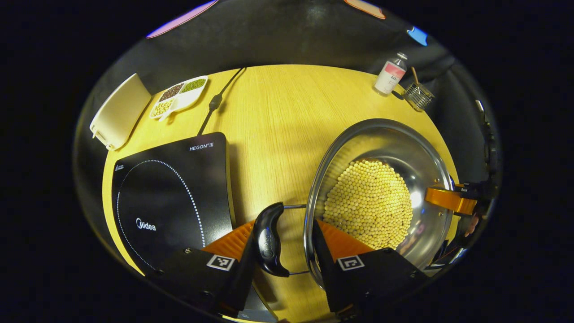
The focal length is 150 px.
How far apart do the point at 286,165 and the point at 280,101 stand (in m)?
0.147

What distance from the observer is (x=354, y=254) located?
0.072 meters

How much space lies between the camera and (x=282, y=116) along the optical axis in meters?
0.233

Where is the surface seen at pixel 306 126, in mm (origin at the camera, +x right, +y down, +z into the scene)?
(33, -70, 229)

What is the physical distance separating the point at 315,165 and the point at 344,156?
0.147 ft

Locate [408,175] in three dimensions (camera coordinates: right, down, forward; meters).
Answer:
(0.205, 0.022, 0.177)

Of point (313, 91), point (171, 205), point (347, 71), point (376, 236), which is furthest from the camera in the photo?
point (347, 71)

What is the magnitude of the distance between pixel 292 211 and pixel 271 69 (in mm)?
380

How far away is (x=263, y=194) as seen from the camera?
0.179 metres

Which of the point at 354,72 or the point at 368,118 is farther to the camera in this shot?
the point at 354,72

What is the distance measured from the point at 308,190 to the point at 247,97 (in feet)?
0.747

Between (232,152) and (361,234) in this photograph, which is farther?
(232,152)

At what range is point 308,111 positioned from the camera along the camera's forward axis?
243 mm

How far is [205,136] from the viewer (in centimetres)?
15.9

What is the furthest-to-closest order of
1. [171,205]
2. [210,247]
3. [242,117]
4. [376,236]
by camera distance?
1. [242,117]
2. [376,236]
3. [171,205]
4. [210,247]

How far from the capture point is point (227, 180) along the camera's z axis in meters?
0.142

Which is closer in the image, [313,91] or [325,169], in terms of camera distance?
[325,169]

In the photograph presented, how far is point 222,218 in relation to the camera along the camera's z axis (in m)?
0.124

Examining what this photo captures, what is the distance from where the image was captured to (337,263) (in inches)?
2.49

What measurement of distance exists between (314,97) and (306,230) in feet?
0.886

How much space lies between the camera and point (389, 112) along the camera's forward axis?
0.908 feet

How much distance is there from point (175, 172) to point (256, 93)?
8.89 inches

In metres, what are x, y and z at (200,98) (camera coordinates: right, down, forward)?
(-0.194, -0.163, 0.246)
